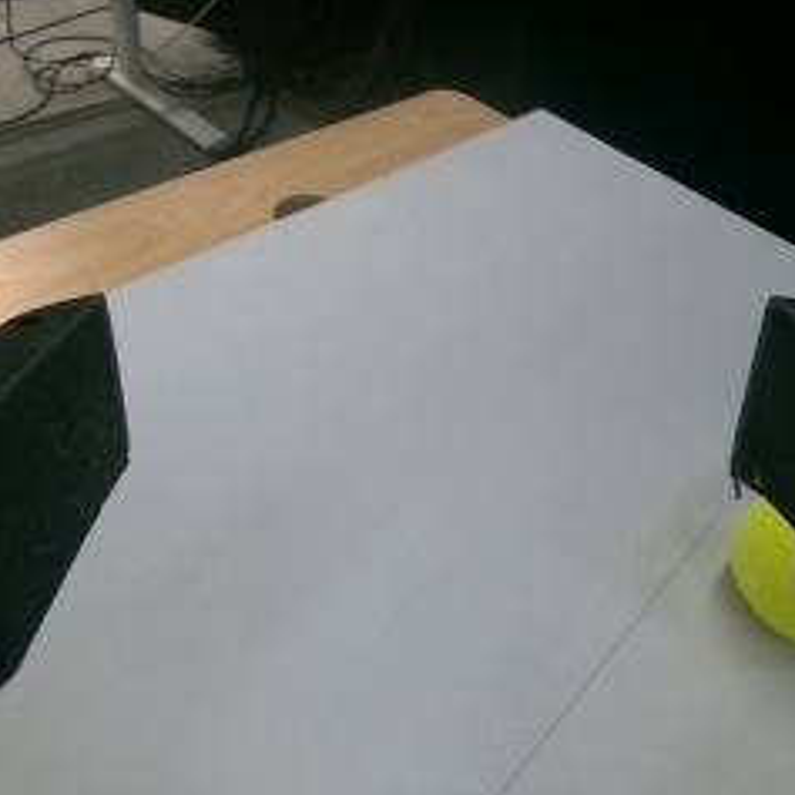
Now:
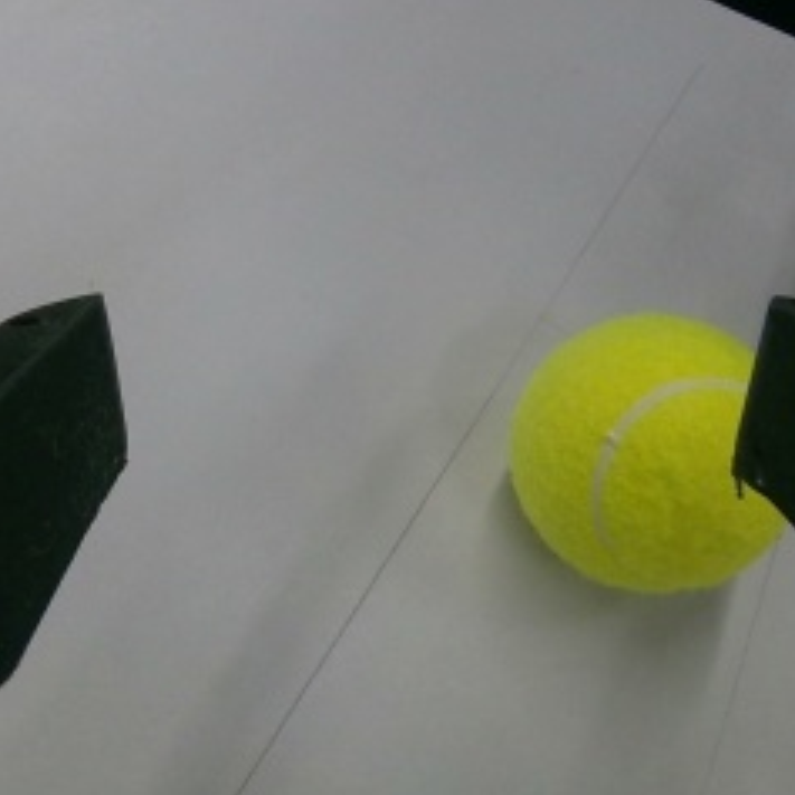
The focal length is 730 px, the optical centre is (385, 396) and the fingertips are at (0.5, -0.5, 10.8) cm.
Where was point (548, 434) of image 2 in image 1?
[764, 534]
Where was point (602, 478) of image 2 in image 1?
out of view
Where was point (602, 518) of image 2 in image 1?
out of view
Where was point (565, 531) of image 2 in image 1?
[771, 593]
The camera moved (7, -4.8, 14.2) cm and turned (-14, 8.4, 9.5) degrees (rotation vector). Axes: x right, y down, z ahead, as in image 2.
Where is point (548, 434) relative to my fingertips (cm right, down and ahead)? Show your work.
Match in image 1: (764, 534)
Lens distortion: small
Without the rotation = (764, 534) rotated by (14, -8.4, -9.5) degrees = (637, 300)
Parallax in y = 300 − 434 = -134 px
Pixels from centre = 300 − 396 = -96 px
Depth = (focal length × move down − pixels from centre × move ahead) / parallax = (730 × (-4.8) − (-96) × 14.2) / (-134) = (-3504 − (-1363.2)) / (-134) = -2140.8 / (-134) = 16.0 cm
Right of the camera = (x − centre x) × depth / focal length = (548 − 385) × 16.0 / 730 = 3.6 cm
Down from the camera = (y − centre y) × depth / focal length = (434 − 396) × 16.0 / 730 = 0.8 cm
Offset = (right, down, depth) − fingertips = (3.6, 0.8, 16.0) − (0.5, -0.5, 10.8) = (3.1, 1.3, 5.2) cm
Would the fingertips close on that exact spot? no
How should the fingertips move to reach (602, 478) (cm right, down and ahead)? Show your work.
Match in image 1: out of view, so can't triangulate
Estimated depth ≈ 15.2 cm
Right of the camera = (x − centre x) × depth / focal length = (602 − 385) × 15.2 / 730 = 4.5 cm
Down from the camera = (y − centre y) × depth / focal length = (478 − 396) × 15.2 / 730 = 1.7 cm
Offset = (right, down, depth) − fingertips = (4.5, 1.7, 15.2) − (0.5, -0.5, 10.8) = (4.0, 2.2, 4.4) cm
Would the fingertips close on that exact spot? no
